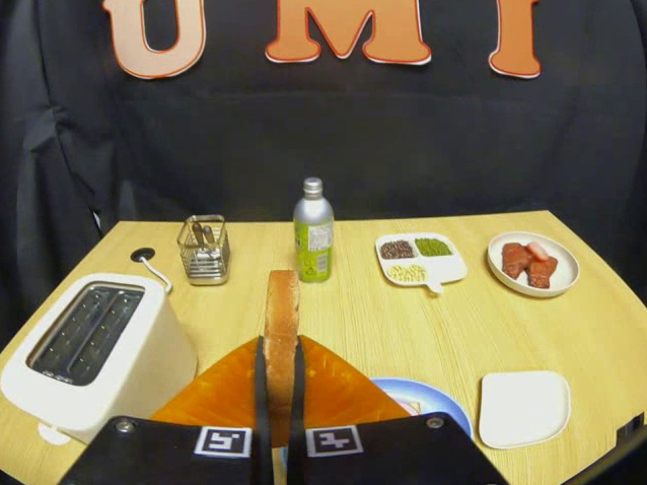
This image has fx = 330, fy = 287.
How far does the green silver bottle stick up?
19.1 cm
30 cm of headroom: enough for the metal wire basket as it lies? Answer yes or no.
yes
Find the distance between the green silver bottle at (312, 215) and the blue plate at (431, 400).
33.6 cm
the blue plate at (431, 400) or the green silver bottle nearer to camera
the blue plate
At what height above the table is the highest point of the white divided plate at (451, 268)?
1.5 cm
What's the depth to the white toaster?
22.8 cm
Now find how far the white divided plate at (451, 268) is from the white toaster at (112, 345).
53.9 cm
